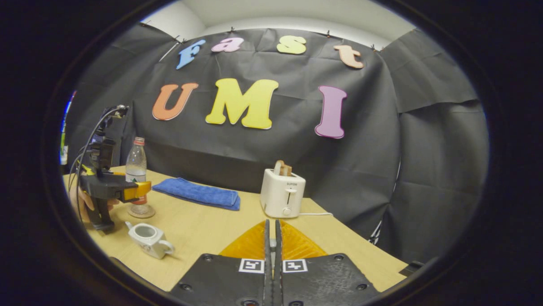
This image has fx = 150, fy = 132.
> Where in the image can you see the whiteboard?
This image doesn't seem to have a whiteboard in it.
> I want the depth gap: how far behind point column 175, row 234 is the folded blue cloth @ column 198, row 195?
0.258 m
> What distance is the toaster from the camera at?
0.452 m
